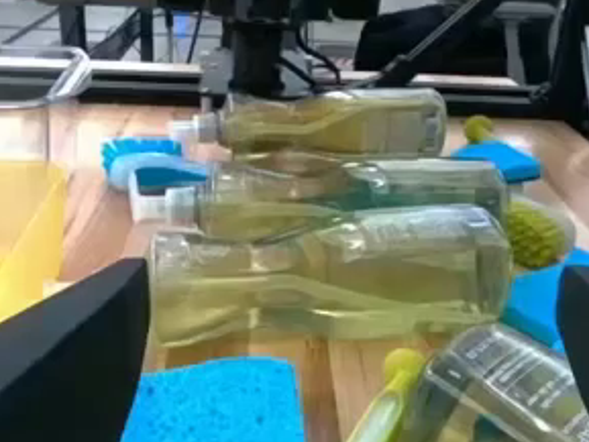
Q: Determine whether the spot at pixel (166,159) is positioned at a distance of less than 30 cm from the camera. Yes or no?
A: No
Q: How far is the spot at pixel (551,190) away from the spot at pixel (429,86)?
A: 26.2 cm
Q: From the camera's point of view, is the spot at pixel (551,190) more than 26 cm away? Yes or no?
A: Yes
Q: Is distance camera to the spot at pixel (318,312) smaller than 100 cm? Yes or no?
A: Yes
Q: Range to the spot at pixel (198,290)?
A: 37.4 cm
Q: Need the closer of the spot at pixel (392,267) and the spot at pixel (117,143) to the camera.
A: The spot at pixel (392,267)
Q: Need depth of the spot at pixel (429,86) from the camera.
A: 83.2 cm
